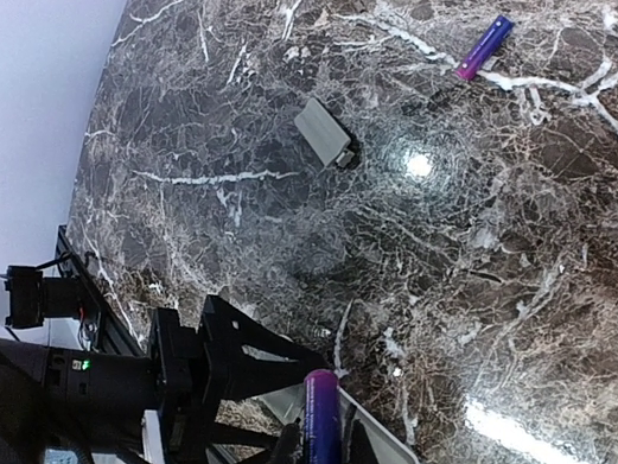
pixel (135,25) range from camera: 53.3 cm
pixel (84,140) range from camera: 62.6 cm
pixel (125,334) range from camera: 45.5 cm
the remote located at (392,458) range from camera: 21.3 cm
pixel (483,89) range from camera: 19.6 cm
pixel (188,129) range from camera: 38.4 cm
